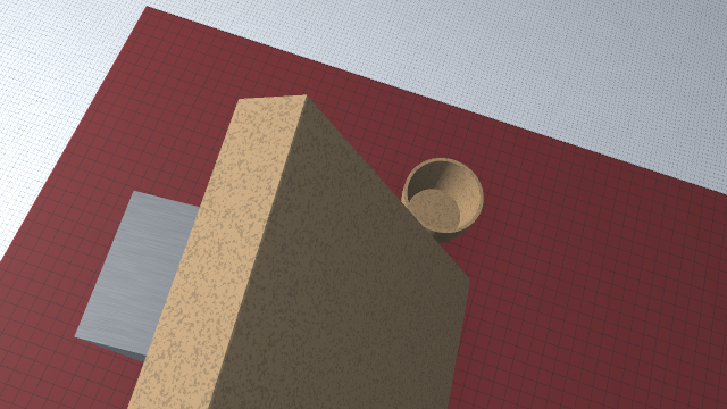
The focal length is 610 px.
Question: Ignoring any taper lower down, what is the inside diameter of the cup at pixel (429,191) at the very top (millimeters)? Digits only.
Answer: 47

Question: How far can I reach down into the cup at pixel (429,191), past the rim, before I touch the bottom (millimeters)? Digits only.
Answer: 38

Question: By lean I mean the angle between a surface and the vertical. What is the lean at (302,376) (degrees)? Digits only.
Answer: 30

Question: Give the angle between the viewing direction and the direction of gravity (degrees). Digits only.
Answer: 20

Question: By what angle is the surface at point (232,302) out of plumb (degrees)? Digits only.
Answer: 60

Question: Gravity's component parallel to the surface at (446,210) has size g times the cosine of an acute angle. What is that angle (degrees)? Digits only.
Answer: 90

